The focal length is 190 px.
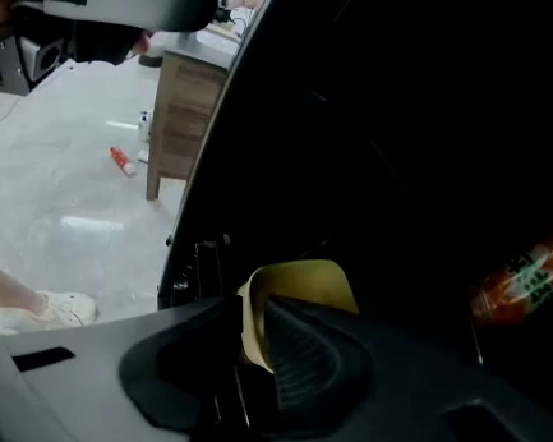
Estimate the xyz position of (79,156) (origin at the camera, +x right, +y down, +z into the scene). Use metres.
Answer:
(-1.158, -0.362, 0.767)

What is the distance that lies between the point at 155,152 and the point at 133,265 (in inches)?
20.23

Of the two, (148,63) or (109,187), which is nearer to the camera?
(109,187)

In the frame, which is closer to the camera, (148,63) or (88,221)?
(88,221)

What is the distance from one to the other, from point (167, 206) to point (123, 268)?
1.333 feet

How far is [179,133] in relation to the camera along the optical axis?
654 mm

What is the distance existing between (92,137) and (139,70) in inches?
51.20

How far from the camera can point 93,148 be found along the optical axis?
2.753 feet

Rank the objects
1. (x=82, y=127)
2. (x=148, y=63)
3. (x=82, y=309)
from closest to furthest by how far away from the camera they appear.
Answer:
(x=82, y=309)
(x=82, y=127)
(x=148, y=63)

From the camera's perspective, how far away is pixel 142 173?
3.146 ft

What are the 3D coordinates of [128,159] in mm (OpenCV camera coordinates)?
(-849, -347, 887)

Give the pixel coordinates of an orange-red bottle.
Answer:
[533,270]

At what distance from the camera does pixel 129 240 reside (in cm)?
76.6

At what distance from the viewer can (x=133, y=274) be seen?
715mm

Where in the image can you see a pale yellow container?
(303, 282)

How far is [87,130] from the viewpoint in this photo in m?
0.857

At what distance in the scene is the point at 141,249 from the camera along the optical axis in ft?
2.563

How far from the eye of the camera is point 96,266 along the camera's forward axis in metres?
0.629

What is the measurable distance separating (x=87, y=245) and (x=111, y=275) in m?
0.185
